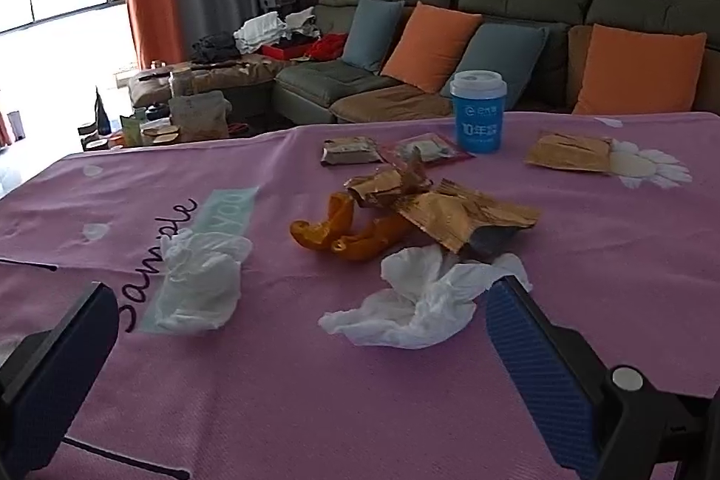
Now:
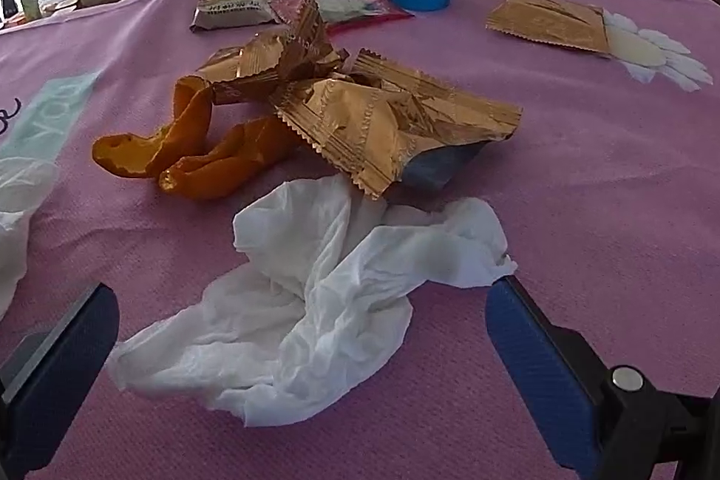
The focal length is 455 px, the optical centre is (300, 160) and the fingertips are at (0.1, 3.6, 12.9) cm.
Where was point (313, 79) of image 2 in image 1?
[419, 193]
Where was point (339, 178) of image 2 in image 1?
[434, 246]
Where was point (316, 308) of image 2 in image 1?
[430, 294]
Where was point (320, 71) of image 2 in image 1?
[421, 190]
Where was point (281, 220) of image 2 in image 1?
[405, 264]
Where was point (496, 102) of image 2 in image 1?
[525, 208]
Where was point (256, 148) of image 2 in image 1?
[382, 234]
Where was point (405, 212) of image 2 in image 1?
[471, 261]
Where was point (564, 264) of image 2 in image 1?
[564, 290]
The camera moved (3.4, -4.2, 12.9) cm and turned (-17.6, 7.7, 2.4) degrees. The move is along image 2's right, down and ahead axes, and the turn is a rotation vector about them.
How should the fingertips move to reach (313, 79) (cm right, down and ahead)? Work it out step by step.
In image 1: (419, 193)
Lens distortion: too large to triangulate
Depth by eye ≈ 17.7 cm
Right of the camera = (x - centre x) × depth / focal length = (313 - 300) × 17.7 / 455 = 0.5 cm
Down from the camera = (y - centre y) × depth / focal length = (79 - 160) × 17.7 / 455 = -3.2 cm
From the fingertips = (right, down, depth) - fingertips = (0.5, -3.2, 17.7) - (0.1, 3.6, 12.9) = (0.4, -6.8, 4.8) cm
If I closed now, would that point be between the fingertips? no
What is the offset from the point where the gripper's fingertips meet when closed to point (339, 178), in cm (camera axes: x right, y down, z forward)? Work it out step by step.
In image 1: (434, 246)
Lens distortion: too large to triangulate
Depth by eye ≈ 15.8 cm
Right of the camera = (x - centre x) × depth / focal length = (339 - 300) × 15.8 / 455 = 1.4 cm
Down from the camera = (y - centre y) × depth / focal length = (178 - 160) × 15.8 / 455 = 0.6 cm
From the fingertips = (right, down, depth) - fingertips = (1.4, 0.6, 15.8) - (0.1, 3.6, 12.9) = (1.3, -3.0, 2.9) cm
If I closed now, would that point be between the fingertips? no
